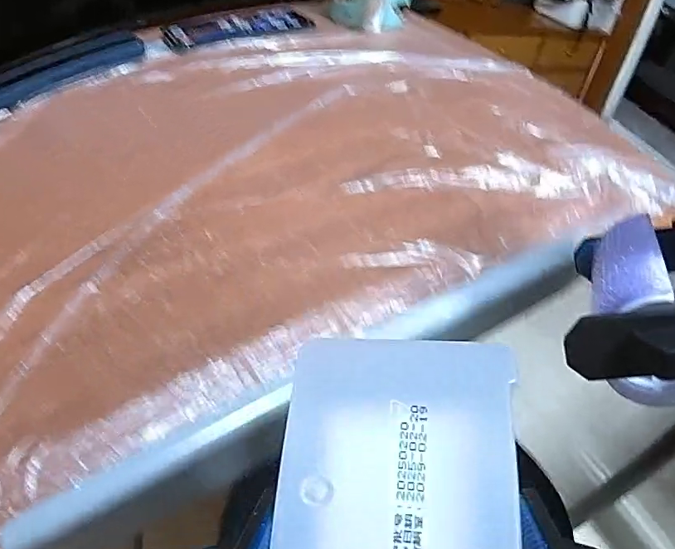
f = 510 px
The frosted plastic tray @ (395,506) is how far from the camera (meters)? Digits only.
0.092

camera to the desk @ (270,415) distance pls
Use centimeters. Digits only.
16.5

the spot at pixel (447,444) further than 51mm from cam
Yes.

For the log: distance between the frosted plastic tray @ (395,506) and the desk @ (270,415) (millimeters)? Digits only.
80

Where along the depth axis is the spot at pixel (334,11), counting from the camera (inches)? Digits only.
19.6

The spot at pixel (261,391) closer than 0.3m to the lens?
Yes.

